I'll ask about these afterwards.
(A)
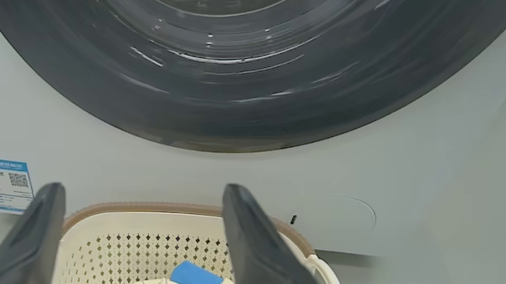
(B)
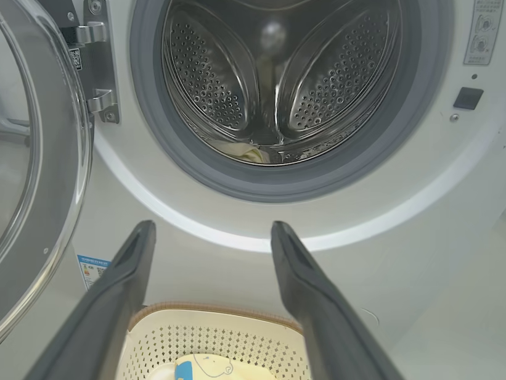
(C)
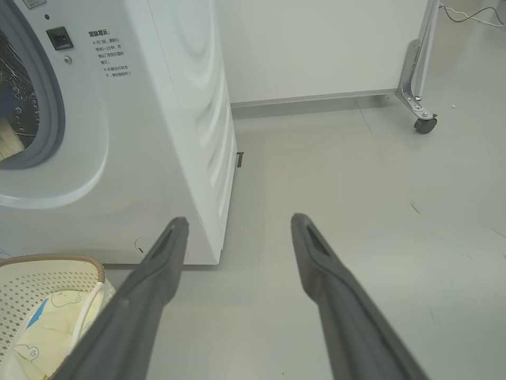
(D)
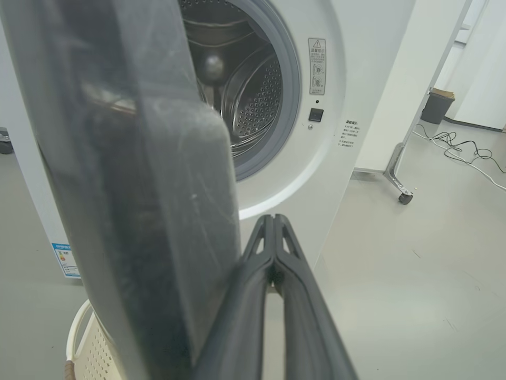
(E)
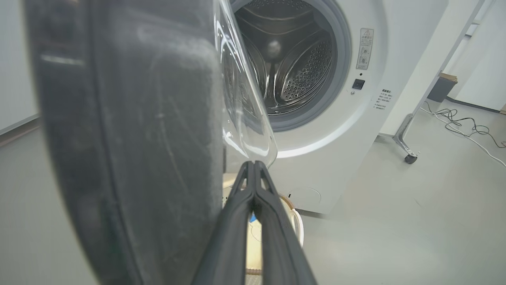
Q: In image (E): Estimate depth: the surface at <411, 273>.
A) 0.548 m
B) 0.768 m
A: A
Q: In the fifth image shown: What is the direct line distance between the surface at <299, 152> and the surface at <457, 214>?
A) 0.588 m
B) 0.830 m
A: B
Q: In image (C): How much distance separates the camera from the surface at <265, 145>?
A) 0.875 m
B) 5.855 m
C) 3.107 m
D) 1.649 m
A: A
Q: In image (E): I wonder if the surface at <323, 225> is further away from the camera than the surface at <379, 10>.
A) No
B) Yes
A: B
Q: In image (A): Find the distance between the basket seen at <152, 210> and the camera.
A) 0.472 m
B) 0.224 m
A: A
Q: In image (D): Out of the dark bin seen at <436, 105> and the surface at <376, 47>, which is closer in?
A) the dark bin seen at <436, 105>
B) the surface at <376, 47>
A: B
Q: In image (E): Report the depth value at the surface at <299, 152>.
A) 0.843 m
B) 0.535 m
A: B
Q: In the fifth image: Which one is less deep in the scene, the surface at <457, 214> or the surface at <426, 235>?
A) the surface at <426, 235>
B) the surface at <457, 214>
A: A
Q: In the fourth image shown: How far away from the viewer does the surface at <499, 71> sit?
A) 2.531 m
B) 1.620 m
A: A
